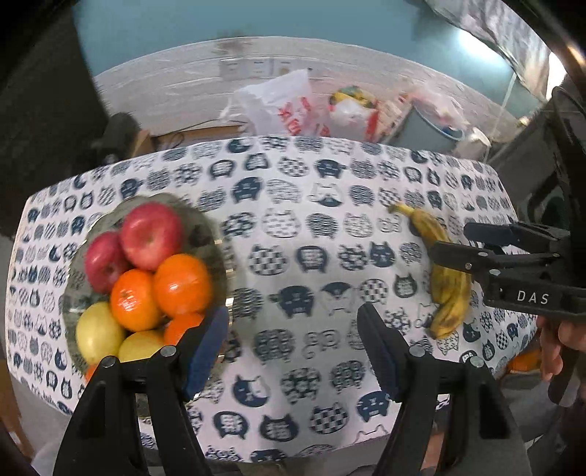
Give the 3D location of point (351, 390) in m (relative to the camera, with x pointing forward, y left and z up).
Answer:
(0.195, -0.062, -0.151)

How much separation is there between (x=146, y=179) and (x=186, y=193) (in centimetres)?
7.7

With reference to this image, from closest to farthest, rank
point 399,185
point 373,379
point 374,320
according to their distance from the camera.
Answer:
1. point 374,320
2. point 373,379
3. point 399,185

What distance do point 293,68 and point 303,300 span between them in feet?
2.444

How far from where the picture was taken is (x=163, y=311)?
6.90 inches

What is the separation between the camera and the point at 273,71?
0.589 m

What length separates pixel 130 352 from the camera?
15.2 cm

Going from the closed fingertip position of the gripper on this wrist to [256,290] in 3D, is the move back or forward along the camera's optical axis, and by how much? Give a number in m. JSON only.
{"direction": "forward", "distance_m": 0.087}

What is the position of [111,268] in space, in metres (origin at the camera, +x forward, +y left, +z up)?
(0.189, 0.199, -0.024)

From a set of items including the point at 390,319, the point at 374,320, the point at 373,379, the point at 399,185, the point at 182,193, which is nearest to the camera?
the point at 374,320

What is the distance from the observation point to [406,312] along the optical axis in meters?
0.248

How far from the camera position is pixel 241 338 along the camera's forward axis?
0.202 metres

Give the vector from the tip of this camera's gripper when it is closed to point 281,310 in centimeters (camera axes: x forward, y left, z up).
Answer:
(8.5, 0.9, -2.8)

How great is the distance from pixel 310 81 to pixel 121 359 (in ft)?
2.861

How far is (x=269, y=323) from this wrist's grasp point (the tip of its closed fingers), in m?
0.088

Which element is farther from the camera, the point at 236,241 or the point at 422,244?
the point at 422,244

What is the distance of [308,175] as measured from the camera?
294 mm

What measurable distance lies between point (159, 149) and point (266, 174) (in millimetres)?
778

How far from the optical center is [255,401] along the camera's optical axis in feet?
0.579

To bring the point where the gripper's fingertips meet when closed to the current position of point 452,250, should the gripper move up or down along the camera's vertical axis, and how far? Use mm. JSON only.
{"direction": "up", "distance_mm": 32}

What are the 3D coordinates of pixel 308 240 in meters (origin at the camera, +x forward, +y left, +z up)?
(0.256, -0.020, 0.008)

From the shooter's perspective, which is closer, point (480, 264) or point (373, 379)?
point (480, 264)

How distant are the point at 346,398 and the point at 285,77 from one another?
80.2 cm

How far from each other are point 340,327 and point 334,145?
25.2 cm

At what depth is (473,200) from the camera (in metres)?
0.338

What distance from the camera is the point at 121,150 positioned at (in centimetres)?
55.1
